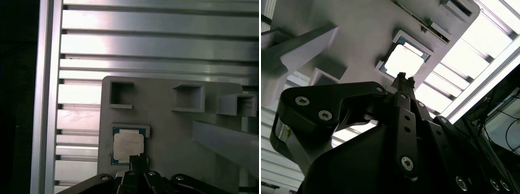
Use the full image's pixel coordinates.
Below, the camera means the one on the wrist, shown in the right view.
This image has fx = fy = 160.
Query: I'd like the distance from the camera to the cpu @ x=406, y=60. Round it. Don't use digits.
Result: twenty-two centimetres
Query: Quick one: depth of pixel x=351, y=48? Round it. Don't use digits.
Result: twenty-two centimetres
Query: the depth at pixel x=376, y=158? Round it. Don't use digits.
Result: seven centimetres
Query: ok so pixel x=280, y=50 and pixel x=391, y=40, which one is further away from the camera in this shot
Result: pixel x=391, y=40
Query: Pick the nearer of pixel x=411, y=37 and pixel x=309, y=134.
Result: pixel x=309, y=134
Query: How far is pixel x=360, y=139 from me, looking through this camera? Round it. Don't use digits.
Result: seven centimetres
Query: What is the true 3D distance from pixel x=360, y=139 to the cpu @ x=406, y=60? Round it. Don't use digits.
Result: sixteen centimetres
